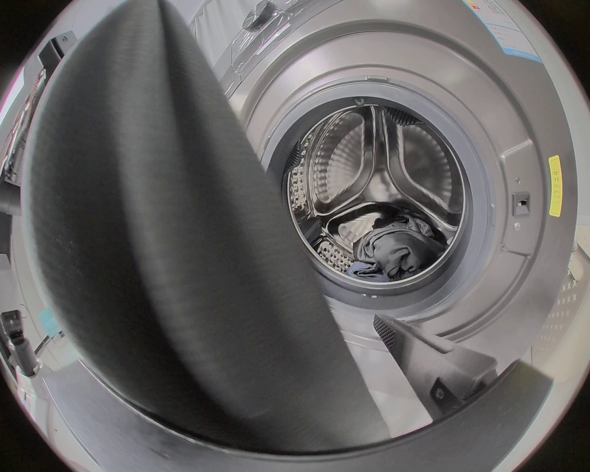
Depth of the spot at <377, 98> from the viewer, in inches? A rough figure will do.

It's about 4 inches away.

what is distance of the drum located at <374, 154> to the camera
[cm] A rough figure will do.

Looks like 36 centimetres.

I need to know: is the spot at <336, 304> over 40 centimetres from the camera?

No

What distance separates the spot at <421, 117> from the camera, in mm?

The depth is 97 millimetres.

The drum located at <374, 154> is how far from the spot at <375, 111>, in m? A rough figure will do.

About 0.12 metres.

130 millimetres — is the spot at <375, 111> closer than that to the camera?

No

